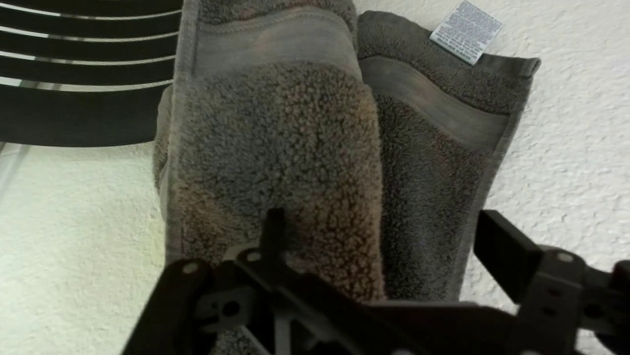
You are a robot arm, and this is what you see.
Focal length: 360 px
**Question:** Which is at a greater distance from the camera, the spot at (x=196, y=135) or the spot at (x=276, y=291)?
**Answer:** the spot at (x=196, y=135)

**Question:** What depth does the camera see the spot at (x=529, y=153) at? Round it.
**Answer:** 29cm

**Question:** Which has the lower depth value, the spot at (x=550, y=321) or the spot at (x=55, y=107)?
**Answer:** the spot at (x=550, y=321)

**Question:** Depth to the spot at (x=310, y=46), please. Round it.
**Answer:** 19cm

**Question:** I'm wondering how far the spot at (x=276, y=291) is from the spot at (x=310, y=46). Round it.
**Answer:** 14cm

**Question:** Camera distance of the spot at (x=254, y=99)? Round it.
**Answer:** 18cm

